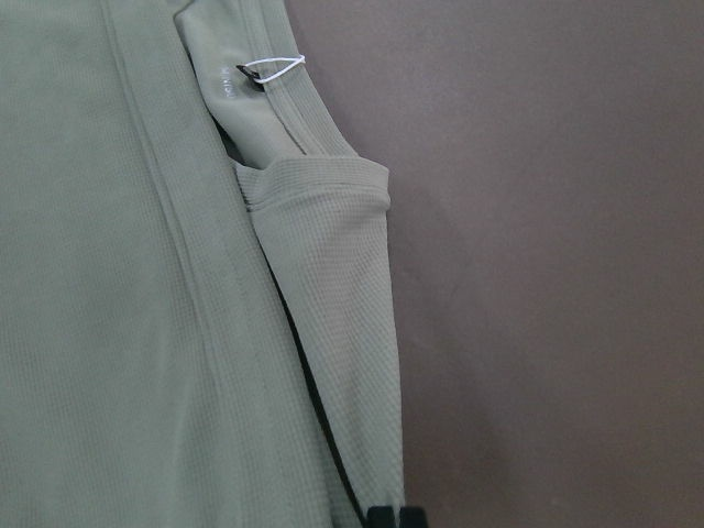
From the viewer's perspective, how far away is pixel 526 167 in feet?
0.86

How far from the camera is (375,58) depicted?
0.29 metres

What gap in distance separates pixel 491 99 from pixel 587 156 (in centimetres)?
5.9

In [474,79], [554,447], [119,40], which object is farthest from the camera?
[119,40]

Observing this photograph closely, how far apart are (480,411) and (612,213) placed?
118 mm

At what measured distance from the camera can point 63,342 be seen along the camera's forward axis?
0.25 m

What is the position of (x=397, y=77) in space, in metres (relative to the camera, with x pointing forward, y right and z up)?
(0.286, 0.025, 0.104)

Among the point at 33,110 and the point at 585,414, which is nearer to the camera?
the point at 585,414

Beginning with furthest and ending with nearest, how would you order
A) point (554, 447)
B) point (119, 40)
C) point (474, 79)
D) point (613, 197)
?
point (119, 40) → point (474, 79) → point (613, 197) → point (554, 447)

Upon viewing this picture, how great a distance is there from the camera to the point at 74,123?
11.52 inches

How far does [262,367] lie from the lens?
205 millimetres

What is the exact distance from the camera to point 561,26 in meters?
0.29

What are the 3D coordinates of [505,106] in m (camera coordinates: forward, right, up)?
(0.275, 0.082, 0.084)

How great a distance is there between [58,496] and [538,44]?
33.4 centimetres

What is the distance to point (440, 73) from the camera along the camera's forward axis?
0.28 metres

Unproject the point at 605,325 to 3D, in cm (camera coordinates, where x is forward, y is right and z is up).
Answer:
(23.8, 11.8, -2.9)

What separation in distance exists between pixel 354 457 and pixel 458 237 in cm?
12.8

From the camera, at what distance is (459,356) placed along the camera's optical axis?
24.0 centimetres

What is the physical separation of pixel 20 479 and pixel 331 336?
6.69 inches

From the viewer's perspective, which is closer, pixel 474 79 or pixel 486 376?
pixel 486 376

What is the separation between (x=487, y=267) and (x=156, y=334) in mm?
165

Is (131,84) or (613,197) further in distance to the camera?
(131,84)

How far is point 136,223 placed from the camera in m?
0.27
